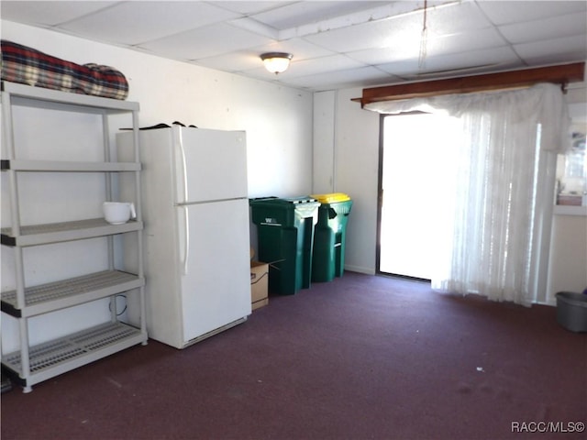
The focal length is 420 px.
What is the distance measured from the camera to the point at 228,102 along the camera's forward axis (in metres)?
4.42

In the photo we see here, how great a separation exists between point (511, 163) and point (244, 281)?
9.24 feet

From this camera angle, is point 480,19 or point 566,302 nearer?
point 480,19

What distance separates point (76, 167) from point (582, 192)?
432cm

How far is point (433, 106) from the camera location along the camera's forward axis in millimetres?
4465

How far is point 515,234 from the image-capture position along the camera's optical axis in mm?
4160

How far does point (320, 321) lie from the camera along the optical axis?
3859 mm

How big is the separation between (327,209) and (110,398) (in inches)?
118

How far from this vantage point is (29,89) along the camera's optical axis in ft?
8.18

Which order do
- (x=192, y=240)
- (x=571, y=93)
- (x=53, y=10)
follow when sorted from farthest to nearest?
1. (x=571, y=93)
2. (x=192, y=240)
3. (x=53, y=10)

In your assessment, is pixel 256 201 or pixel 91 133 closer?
pixel 91 133

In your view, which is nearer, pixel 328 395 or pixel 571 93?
pixel 328 395

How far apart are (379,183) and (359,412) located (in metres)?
3.23

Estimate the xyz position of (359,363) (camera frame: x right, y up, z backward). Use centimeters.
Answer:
(48, -104, -307)

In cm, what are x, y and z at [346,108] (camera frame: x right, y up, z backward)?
(67, 141, -536)

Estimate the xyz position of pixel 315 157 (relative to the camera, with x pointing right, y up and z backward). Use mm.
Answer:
(305, 852, -5727)

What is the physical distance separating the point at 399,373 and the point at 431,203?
2.48 meters

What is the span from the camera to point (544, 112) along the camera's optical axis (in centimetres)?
389

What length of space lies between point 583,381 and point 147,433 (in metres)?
2.77

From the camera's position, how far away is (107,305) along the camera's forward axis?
11.5 feet

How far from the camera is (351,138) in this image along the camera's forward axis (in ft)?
17.6

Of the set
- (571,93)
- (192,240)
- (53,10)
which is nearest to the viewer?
(53,10)

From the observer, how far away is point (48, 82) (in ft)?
8.65
